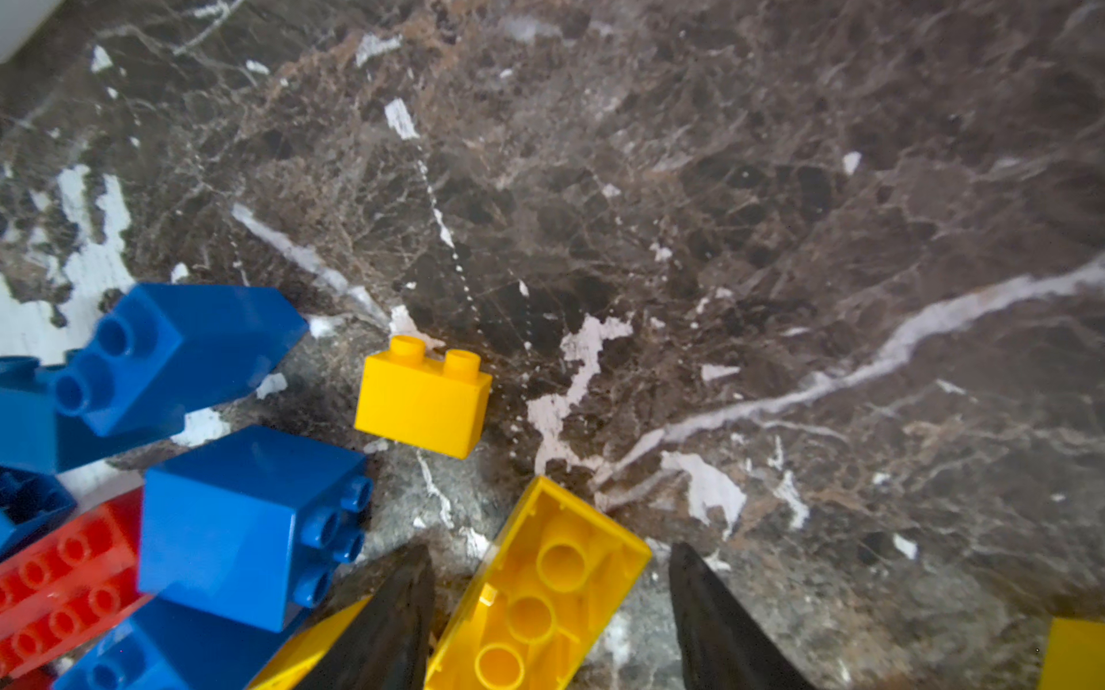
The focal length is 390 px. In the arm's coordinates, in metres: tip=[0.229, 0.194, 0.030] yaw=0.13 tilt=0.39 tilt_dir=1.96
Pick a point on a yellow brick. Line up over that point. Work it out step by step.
Yellow brick: pixel (543, 597)
Spot straight below the gripper: (550, 566)
Error right in the picture ~ -0.002 m
Error up in the picture ~ -0.006 m
Picture right, in the arm's axes = (cos(yaw), sin(yaw)) = (cos(0.13), sin(0.13)) = (0.992, 0.130)
Picture up, in the arm's axes = (-sin(yaw), cos(yaw)) = (-0.130, 0.992)
Move = error right * picture right + error up * picture up = -0.002 * (0.992, 0.130) + (-0.006) * (-0.130, 0.992) = (-0.001, -0.006) m
Target = tip + move = (0.229, 0.194) + (-0.001, -0.006) = (0.228, 0.188) m
Distance to move = sqrt((-0.001)**2 + (-0.006)**2) = 0.006 m
Already lined up (within 0.02 m)? 0.006 < 0.02, so yes
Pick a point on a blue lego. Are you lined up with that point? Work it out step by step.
Blue lego: pixel (255, 506)
Spot straight below the gripper: (550, 566)
Error right in the picture ~ -0.071 m
Error up in the picture ~ 0.015 m
Picture right, in the arm's axes = (cos(yaw), sin(yaw)) = (cos(0.13), sin(0.13)) = (0.992, 0.130)
Picture up, in the arm's axes = (-sin(yaw), cos(yaw)) = (-0.130, 0.992)
Move = error right * picture right + error up * picture up = -0.071 * (0.992, 0.130) + 0.015 * (-0.130, 0.992) = (-0.072, 0.006) m
Target = tip + move = (0.229, 0.194) + (-0.072, 0.006) = (0.157, 0.200) m
Distance to move = sqrt((-0.072)**2 + 0.006**2) = 0.072 m
Lined up (within 0.02 m)? 0.072 >= 0.02, so no
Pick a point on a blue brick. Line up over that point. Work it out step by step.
Blue brick: pixel (174, 648)
Spot straight below the gripper: (550, 566)
Error right in the picture ~ -0.092 m
Error up in the picture ~ -0.018 m
Picture right, in the arm's axes = (cos(yaw), sin(yaw)) = (cos(0.13), sin(0.13)) = (0.992, 0.130)
Picture up, in the arm's axes = (-sin(yaw), cos(yaw)) = (-0.130, 0.992)
Move = error right * picture right + error up * picture up = -0.092 * (0.992, 0.130) + (-0.018) * (-0.130, 0.992) = (-0.089, -0.030) m
Target = tip + move = (0.229, 0.194) + (-0.089, -0.030) = (0.140, 0.164) m
Distance to move = sqrt((-0.089)**2 + (-0.030)**2) = 0.094 m
Already lined up (within 0.02 m)? 0.094 >= 0.02, so no
